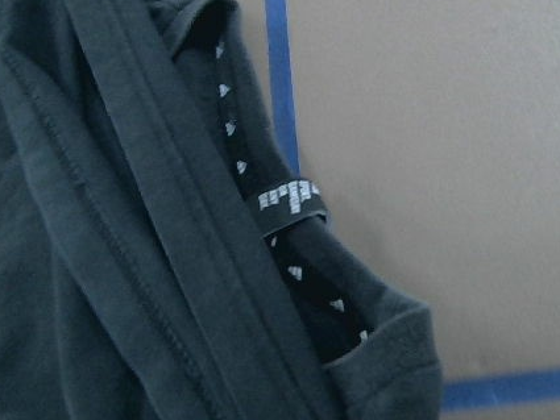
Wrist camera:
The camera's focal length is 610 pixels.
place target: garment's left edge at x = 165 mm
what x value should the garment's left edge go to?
165 mm
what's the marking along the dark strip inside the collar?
small white triangle-like marks
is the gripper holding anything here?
no gripper can be seen holding anything
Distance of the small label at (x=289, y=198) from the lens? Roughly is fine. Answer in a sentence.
The range from the camera to the small label at (x=289, y=198) is 22 cm.
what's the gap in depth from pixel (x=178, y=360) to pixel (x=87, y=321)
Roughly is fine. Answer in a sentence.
From the viewpoint, pixel (x=87, y=321) is farther than pixel (x=178, y=360) by approximately 3 cm.
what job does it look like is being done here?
probably handling or folding clothing
